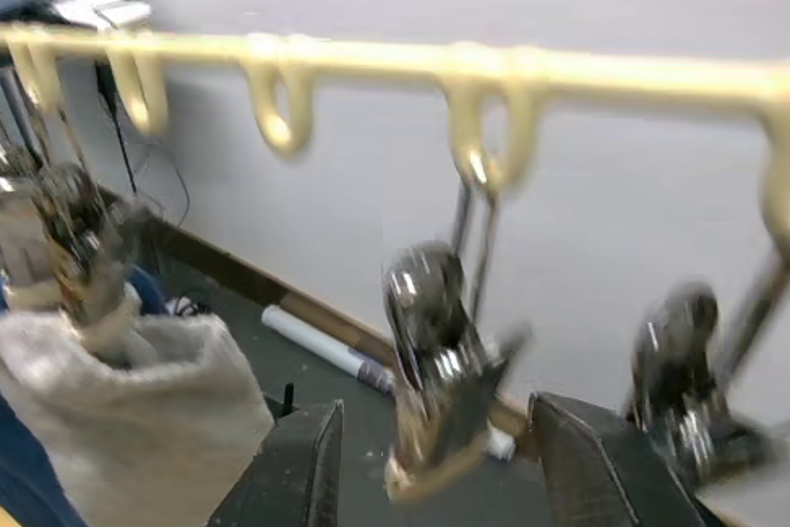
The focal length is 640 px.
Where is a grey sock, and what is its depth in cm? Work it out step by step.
Location: (150, 441)
Edges: (51, 463), (237, 347)
Size in the image = √((237 − 51)² + (463 − 347)²) = 219 px
Real size ≈ 7.0 cm
Distance = focal length × real size ÷ size in the image = 640 × 7.0 ÷ 219 = 20.5 cm
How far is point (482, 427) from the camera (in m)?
0.142
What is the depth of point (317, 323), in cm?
139.8
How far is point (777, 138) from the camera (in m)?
0.107
